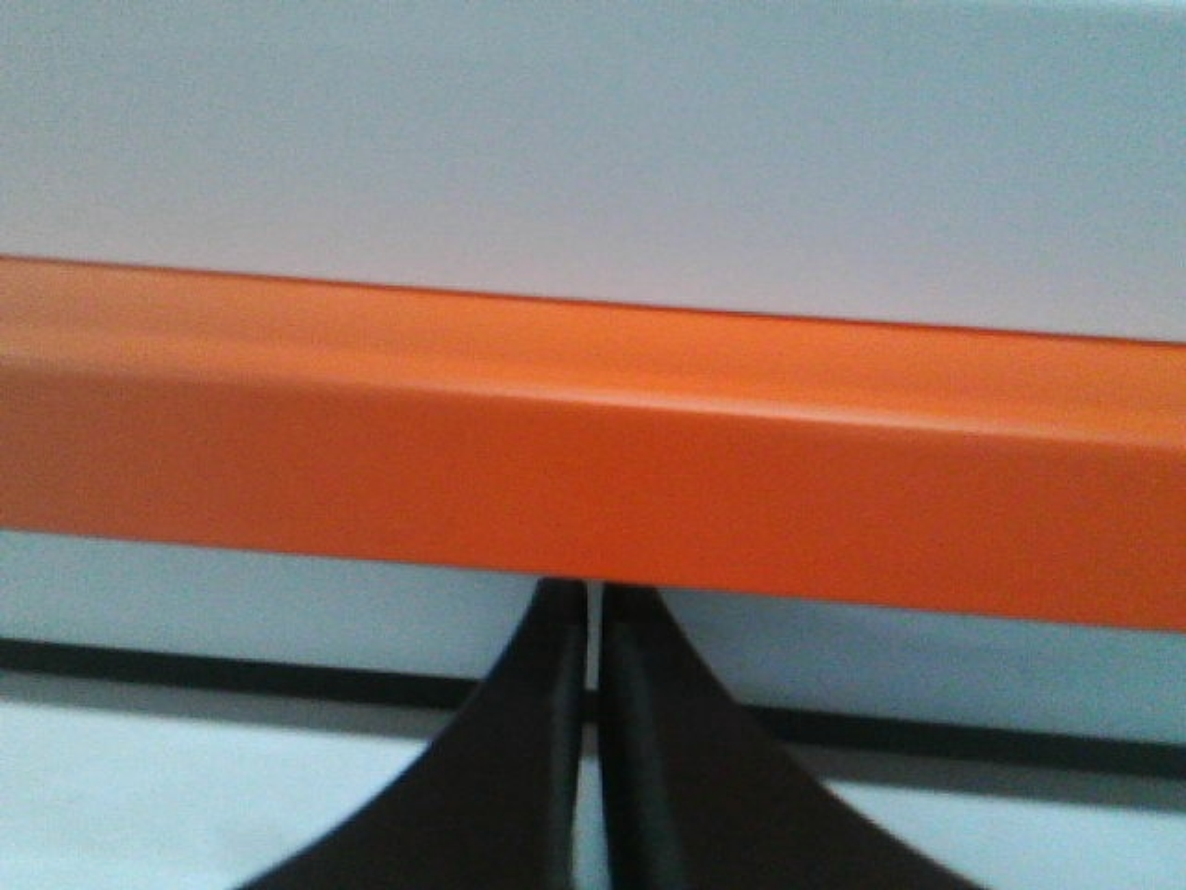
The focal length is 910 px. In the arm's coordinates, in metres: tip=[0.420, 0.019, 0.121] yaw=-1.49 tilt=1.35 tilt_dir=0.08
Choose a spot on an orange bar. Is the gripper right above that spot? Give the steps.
Orange bar: at (895, 464)
Where the gripper would land: (599, 645)
Gap right in the picture ≈ 0.027 m
Gap up in the picture ≈ -0.014 m (measured in the arm's xy plane; from this camera angle, the point appears above the landing spot)
Picture right, in the arm's axes = (cos(yaw), sin(yaw)) = (cos(-1.49), sin(-1.49)) = (0.081, -0.997)
Picture up, in the arm's axes = (-sin(yaw), cos(yaw)) = (0.997, 0.081)
Move = gap right × picture right + gap up × picture up = 0.027 × (0.081, -0.997) + (-0.014) × (0.997, 0.081) = (-0.012, -0.028) m
Goal = tip + move = (0.420, 0.019) + (-0.012, -0.028) = (0.408, -0.009) m
Length of the move = √((-0.012)² + (-0.028)²) = 0.030 m
Lined up (within 0.02 m)? 0.030 ≥ 0.02, so no
